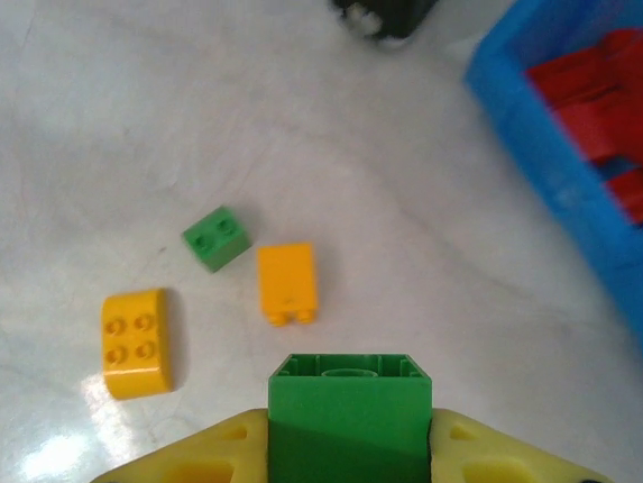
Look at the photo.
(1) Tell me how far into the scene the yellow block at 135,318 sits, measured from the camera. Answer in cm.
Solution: 24.9 cm
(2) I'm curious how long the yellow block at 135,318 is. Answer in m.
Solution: 0.060 m
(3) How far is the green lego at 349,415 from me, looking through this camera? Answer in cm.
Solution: 8.3 cm
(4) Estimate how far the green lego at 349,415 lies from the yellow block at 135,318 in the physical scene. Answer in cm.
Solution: 20.4 cm
